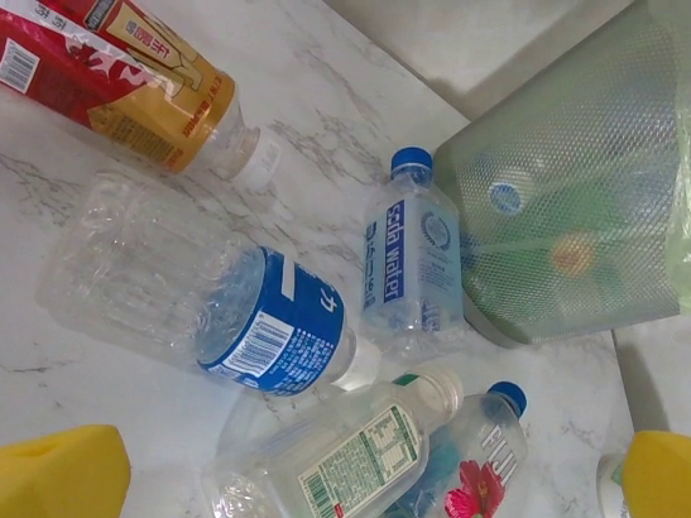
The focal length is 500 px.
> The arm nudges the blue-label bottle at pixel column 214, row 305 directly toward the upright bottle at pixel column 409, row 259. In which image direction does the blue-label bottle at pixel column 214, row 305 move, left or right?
right
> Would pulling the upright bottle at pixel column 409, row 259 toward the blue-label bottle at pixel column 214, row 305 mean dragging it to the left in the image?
yes
